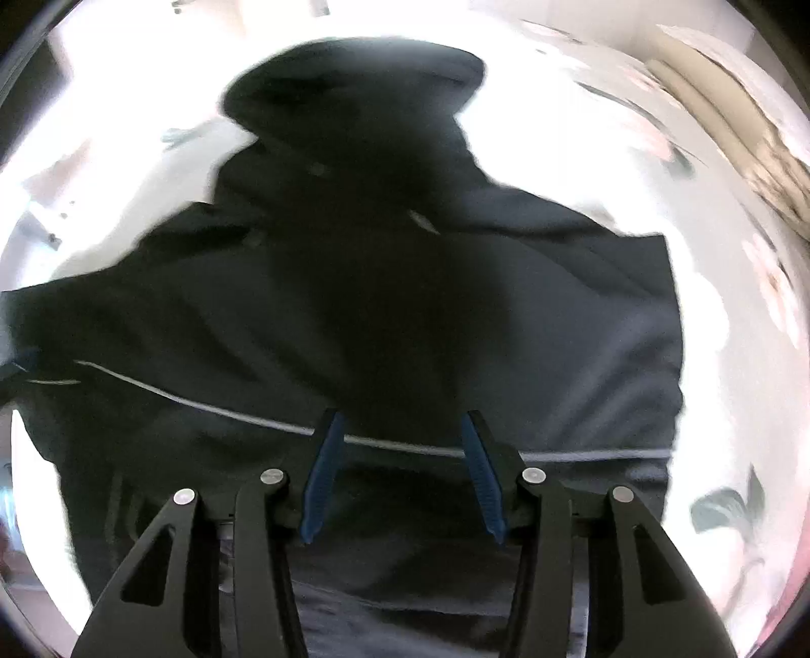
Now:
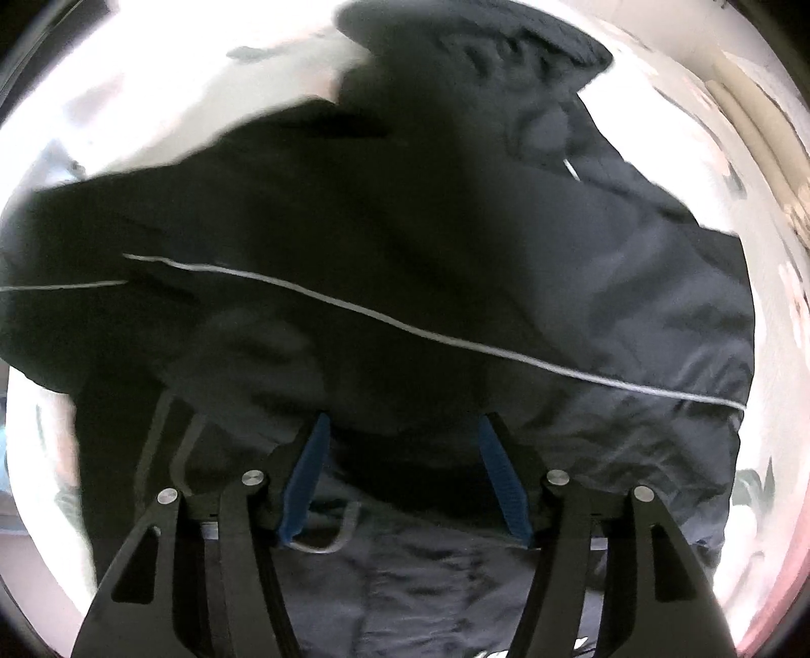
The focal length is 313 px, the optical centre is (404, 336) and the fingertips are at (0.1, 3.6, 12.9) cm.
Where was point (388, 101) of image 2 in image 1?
[254, 192]
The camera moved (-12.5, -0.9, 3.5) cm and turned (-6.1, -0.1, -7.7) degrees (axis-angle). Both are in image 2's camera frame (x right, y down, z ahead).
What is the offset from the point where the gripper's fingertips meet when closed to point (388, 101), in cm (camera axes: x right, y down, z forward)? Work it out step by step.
Match in image 1: (254, 192)
Lens distortion: too large to triangulate
Depth ≈ 18.5 cm
Right of the camera ≈ -1.2 cm
Down from the camera ≈ -17.5 cm
Offset = (right, down, depth) - fingertips = (-1.2, -17.5, 18.5) - (0.1, 3.6, 12.9) = (-1.3, -21.1, 5.6) cm
Between the fingers? no
